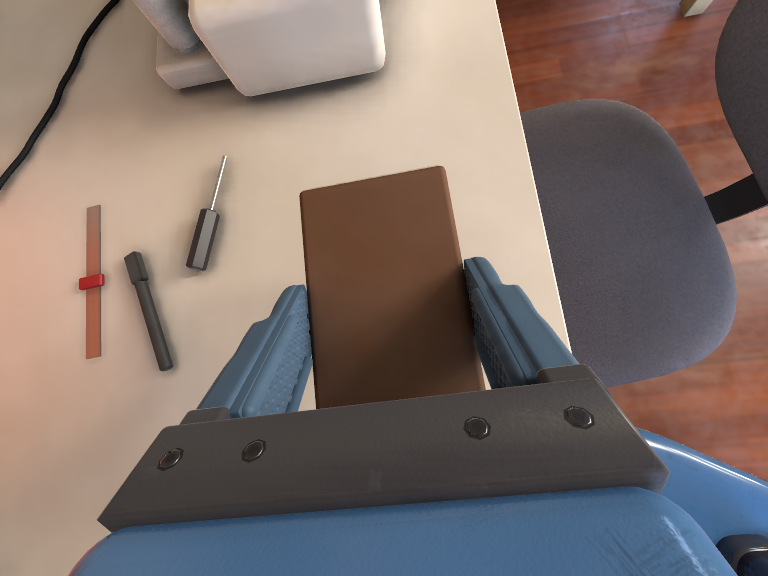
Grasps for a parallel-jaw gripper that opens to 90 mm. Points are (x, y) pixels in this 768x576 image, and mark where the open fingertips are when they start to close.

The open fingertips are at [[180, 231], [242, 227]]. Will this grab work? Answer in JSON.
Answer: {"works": true}

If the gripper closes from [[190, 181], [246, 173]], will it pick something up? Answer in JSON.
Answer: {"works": false, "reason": "off_balance"}

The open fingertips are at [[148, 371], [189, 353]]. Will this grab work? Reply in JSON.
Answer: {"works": false, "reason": "off_balance"}

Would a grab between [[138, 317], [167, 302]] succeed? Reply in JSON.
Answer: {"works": true}

